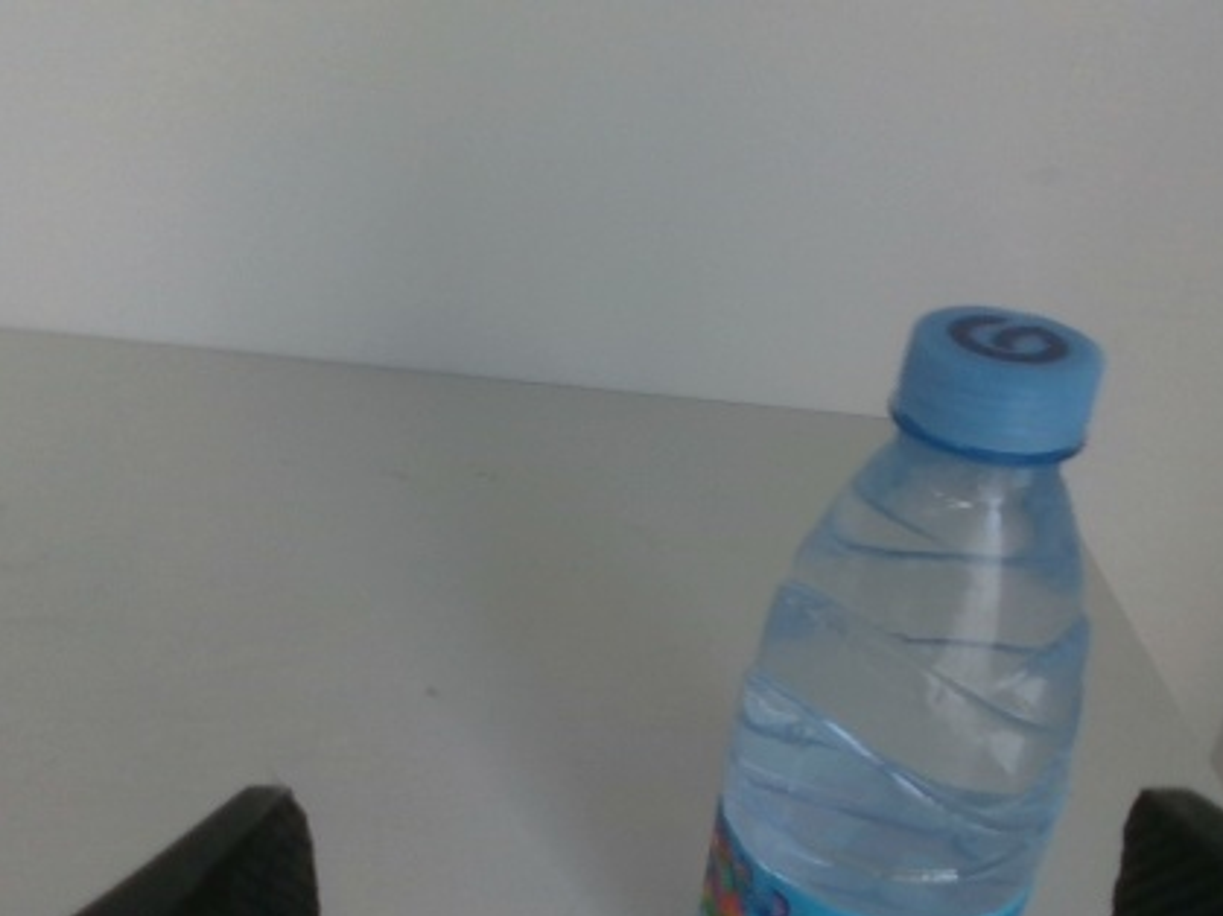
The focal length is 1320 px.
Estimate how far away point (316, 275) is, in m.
0.54
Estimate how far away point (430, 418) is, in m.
0.53
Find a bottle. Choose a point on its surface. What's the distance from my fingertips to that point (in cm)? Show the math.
Where the fingertips would meet: at (723, 875), depth ≈ 11.9 cm
Bottle: at (906, 719), depth ≈ 23.8 cm
Forward = object depth - fingertip depth = 23.8 - 11.9 = 11.9 cm
Right of the fingertips ≈ 4.0 cm
Down from the fingertips ≈ 0.3 cm
Total distance = √(forward² + right² + down²) = √(11.9² + 4.0² + 0.3²) = 12.6 cm
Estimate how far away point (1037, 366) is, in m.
0.21
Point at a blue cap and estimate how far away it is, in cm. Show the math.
Location: (996, 383)
Edges: (905, 361), (1089, 407)
Span in pixels = √((1089 - 905)² + (407 - 361)²) = 190 px
Physical span ≈ 3.0 cm
Distance = focal length × physical span / span in pixels = 1320 × 3.0 / 190 = 20.8 cm
